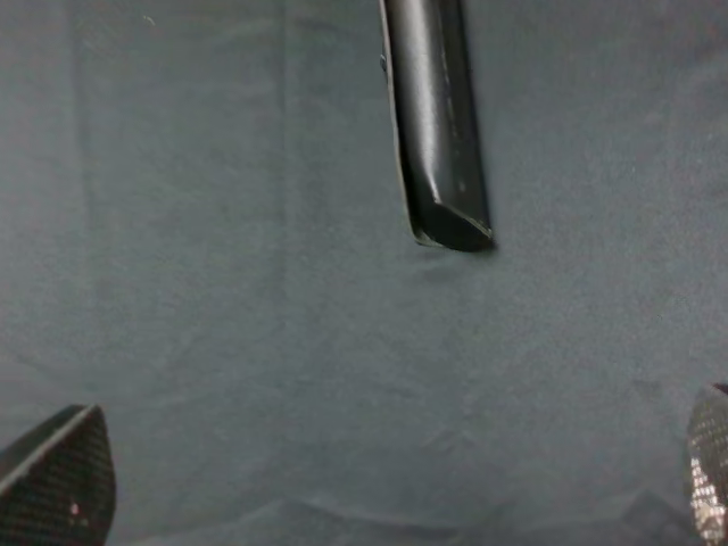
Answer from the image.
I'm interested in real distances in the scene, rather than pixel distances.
- Report the point-to-point distance between pixel column 540, row 485 and pixel column 204, row 58. Reply in plain English.
- Best guess: 28.8 cm.
- Estimate the real-world distance between pixel column 528, row 302 and pixel column 469, row 383. Reply in plain English.
- It's about 5.3 cm.
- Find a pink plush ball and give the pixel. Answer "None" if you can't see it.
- None
